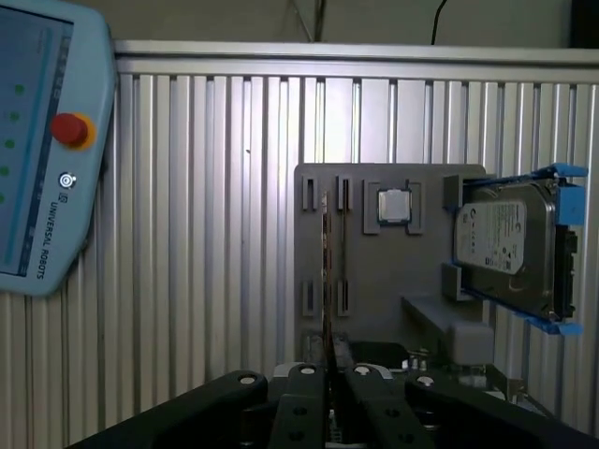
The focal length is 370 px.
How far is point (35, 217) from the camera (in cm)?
36.9
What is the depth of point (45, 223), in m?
0.37
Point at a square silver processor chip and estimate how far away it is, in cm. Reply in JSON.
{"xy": [394, 205], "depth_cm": 38.5}
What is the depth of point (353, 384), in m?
0.10
